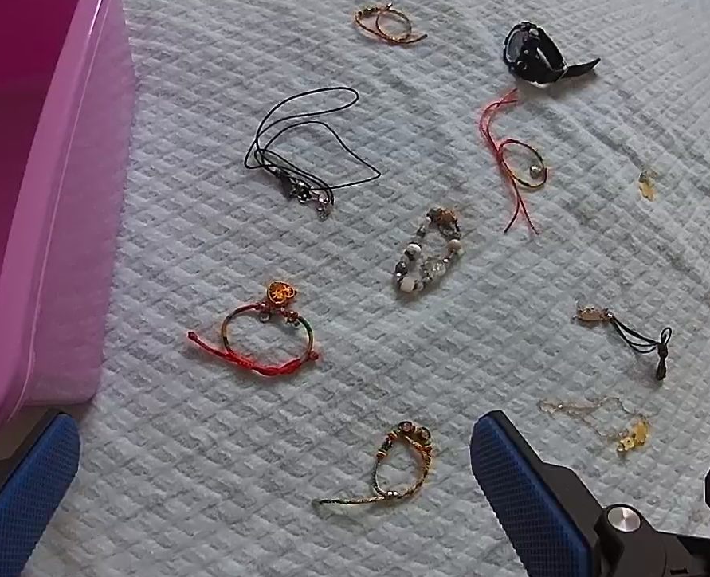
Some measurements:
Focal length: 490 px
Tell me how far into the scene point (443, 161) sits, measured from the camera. 41.4 centimeters
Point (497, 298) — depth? 38.4 centimeters
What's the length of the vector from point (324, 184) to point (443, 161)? 10.9 centimeters
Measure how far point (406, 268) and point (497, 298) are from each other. 7.8 centimeters
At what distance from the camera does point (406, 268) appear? 38.5 centimeters
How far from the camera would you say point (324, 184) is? 39.0 centimeters
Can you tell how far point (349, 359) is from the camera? 35.1 centimeters
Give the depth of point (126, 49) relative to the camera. 33.2 centimeters
